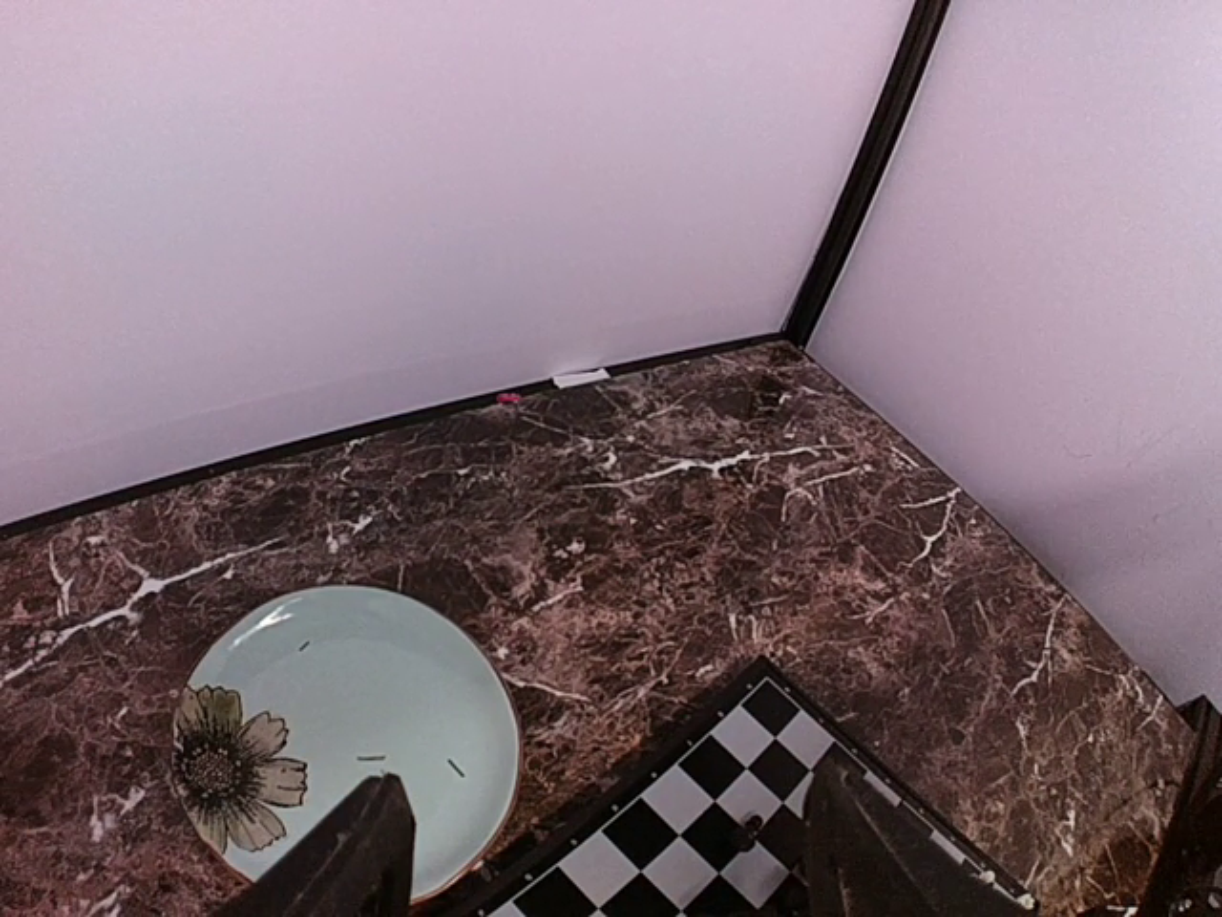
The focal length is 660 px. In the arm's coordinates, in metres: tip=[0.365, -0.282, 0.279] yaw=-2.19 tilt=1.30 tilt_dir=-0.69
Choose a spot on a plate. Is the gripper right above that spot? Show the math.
Plate: at (337, 686)
Where the gripper would land: below the image
Gap right in the image ≈ -0.099 m
Gap up in the image ≈ 0.148 m
Image right, in the arm's axes = (cos(yaw), sin(yaw)) = (cos(-2.19), sin(-2.19)) = (-0.580, -0.814)
Image up, in the arm's axes = (-sin(yaw), cos(yaw)) = (0.814, -0.580)
Move = gap right × image right + gap up × image up = -0.099 × (-0.580, -0.814) + 0.148 × (0.814, -0.580) = (0.178, -0.005) m
New position = tip + move = (0.365, -0.282) + (0.178, -0.005) = (0.543, -0.287) m
Length of the move = √(0.178² + (-0.005)²) = 0.178 m
Lined up (within 0.02 m)? 0.178 ≥ 0.02, so no
